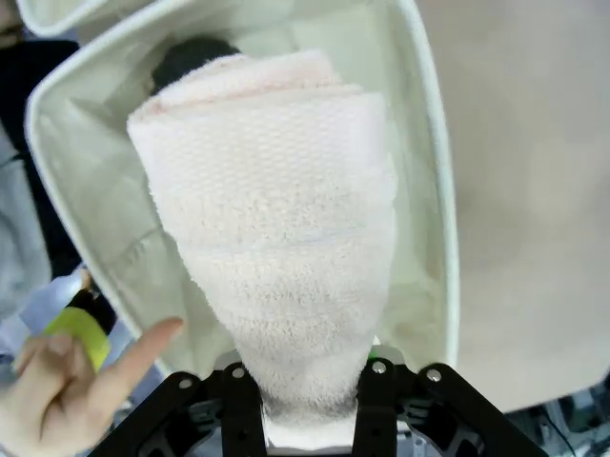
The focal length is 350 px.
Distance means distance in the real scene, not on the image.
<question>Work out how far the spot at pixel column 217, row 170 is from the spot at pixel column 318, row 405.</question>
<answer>About 7.4 cm, straight-line.</answer>
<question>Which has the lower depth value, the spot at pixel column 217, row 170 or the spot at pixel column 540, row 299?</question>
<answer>The spot at pixel column 217, row 170 is closest.</answer>
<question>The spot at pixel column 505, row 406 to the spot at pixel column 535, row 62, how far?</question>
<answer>My estimate is 48.4 cm.</answer>
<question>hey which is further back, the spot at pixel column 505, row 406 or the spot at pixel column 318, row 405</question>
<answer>The spot at pixel column 505, row 406 is more distant.</answer>
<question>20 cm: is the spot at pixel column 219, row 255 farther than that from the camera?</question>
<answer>no</answer>
